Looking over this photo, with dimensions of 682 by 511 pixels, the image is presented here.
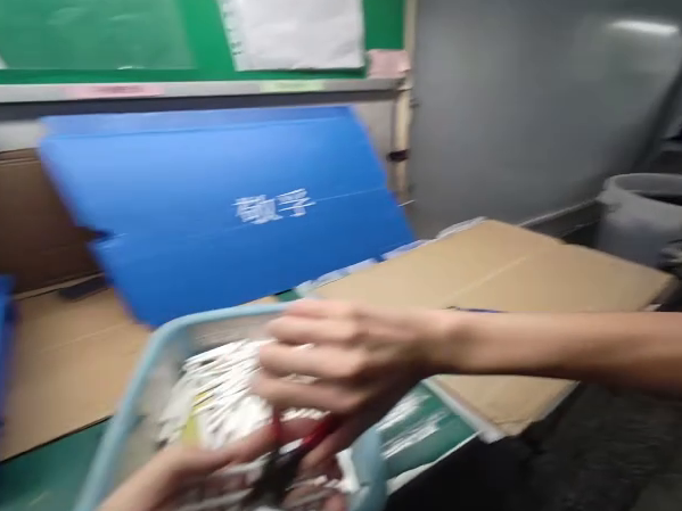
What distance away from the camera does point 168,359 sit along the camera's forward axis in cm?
43.3

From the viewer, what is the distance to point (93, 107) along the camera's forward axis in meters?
0.530

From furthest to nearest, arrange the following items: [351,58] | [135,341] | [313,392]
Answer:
[351,58], [135,341], [313,392]

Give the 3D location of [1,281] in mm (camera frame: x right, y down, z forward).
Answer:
(-481, 48, 584)

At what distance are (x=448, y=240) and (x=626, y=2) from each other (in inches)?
64.67

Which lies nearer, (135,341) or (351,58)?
(135,341)

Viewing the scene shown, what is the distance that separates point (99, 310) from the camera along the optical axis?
0.589 m

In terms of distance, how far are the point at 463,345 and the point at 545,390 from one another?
0.261 metres

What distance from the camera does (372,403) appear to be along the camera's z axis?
229 mm

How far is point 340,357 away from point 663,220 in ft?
6.031

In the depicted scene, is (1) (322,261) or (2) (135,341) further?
(1) (322,261)

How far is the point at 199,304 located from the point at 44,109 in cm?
40.1

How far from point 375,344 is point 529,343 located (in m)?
0.099

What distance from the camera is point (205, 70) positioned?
0.562 metres

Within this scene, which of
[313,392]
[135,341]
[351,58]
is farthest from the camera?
[351,58]

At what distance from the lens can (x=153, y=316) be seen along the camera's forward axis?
56.8 cm

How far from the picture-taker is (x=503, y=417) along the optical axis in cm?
38.1

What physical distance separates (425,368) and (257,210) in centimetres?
46.2

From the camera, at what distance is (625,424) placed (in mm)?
1233

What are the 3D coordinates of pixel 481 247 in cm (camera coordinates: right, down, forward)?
(27.6, -2.1, 69.0)

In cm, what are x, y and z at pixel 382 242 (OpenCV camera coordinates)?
(8.2, -3.3, 69.8)

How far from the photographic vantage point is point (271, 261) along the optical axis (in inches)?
24.24
